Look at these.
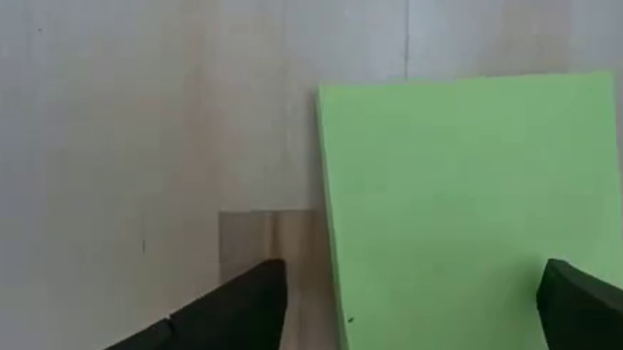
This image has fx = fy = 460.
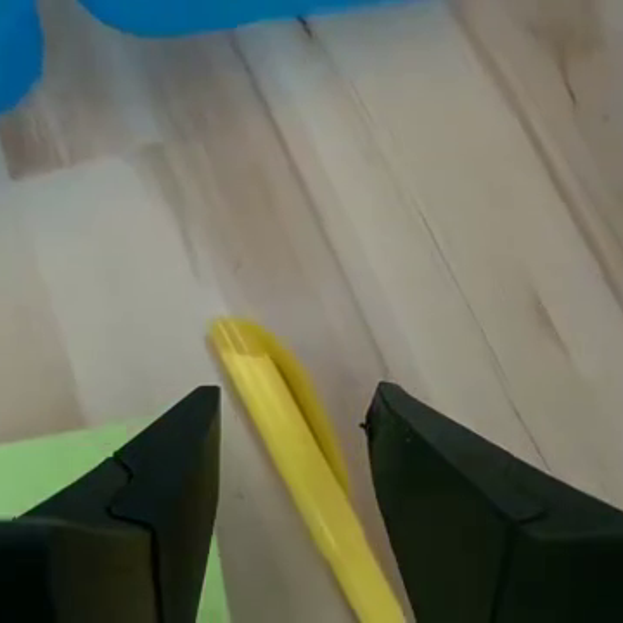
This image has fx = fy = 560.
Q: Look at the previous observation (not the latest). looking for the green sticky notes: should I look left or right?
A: right
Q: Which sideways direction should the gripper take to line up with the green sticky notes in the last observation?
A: left
